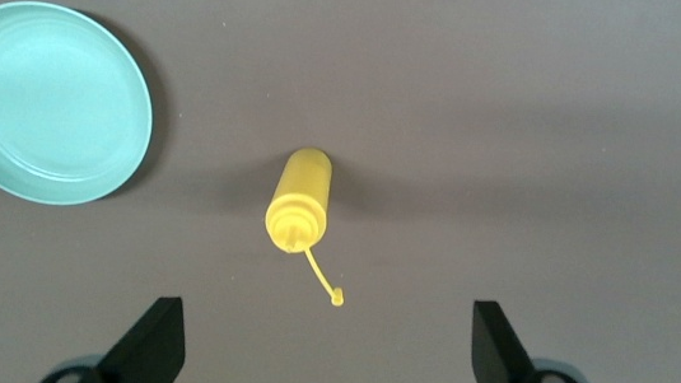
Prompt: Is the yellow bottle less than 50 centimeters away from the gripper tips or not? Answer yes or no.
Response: yes

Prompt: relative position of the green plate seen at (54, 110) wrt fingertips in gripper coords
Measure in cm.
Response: left 29.6 centimeters; up 4.4 centimeters; forward 33.5 centimeters

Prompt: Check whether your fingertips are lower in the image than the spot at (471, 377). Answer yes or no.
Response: no

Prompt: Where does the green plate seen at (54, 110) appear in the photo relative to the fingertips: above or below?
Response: above

